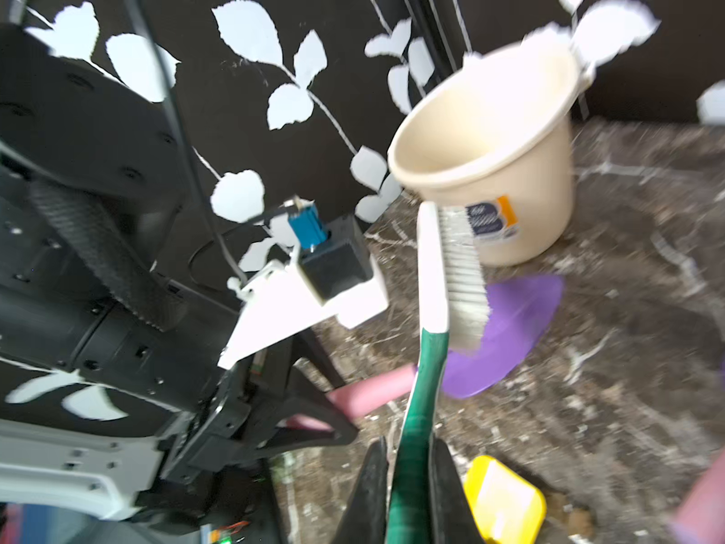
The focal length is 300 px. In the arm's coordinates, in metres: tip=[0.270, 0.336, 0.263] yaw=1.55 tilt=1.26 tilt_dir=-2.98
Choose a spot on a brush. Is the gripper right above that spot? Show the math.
Brush: pixel (454, 307)
Where the gripper would land: (405, 453)
Offset right in the picture ≈ 0.020 m
Offset up in the picture ≈ 0.049 m
Picture right, in the arm's axes = (cos(yaw), sin(yaw)) = (cos(1.55), sin(1.55)) = (0.021, 1.000)
Picture up, in the arm's axes = (-sin(yaw), cos(yaw)) = (-1.000, 0.021)
Move = offset right × picture right + offset up × picture up = 0.020 × (0.021, 1.000) + 0.049 × (-1.000, 0.021) = (-0.049, 0.021) m
Goal = tip + move = (0.270, 0.336) + (-0.049, 0.021) = (0.221, 0.357) m
Distance to move = √((-0.049)² + 0.021²) = 0.053 m
Lined up (within 0.02 m)? 0.053 ≥ 0.02, so no
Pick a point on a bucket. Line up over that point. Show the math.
Bucket: pixel (514, 157)
Where the gripper would land: (405, 453)
Offset right in the picture ≈ 0.071 m
Offset up in the picture ≈ 0.232 m
Picture right, in the arm's axes = (cos(yaw), sin(yaw)) = (cos(1.55), sin(1.55)) = (0.021, 1.000)
Picture up, in the arm's axes = (-sin(yaw), cos(yaw)) = (-1.000, 0.021)
Move = offset right × picture right + offset up × picture up = 0.071 × (0.021, 1.000) + 0.232 × (-1.000, 0.021) = (-0.231, 0.076) m
Goal = tip + move = (0.270, 0.336) + (-0.231, 0.076) = (0.039, 0.412) m
Distance to move = √((-0.231)² + 0.076²) = 0.243 m
Lined up to begin with (within 0.02 m)? 0.243 ≥ 0.02, so no
